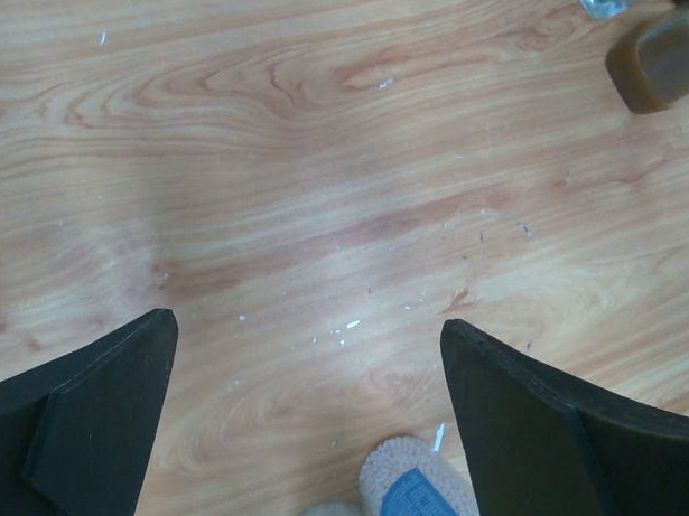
Let me know the depth of pixel (545, 386). -> roughly 9.3cm
Estimate the true distance between pixel (344, 20) and pixel (280, 283). -> roughly 16.4cm
Which sits in front relative to the camera, pixel (264, 406) or pixel (662, 325)? -> pixel (264, 406)
How far away does pixel (344, 20) sit from the point where this was shot? -> roughly 29.4cm
Checking: how far is pixel (266, 219) from my camera right now? -> roughly 28.8cm
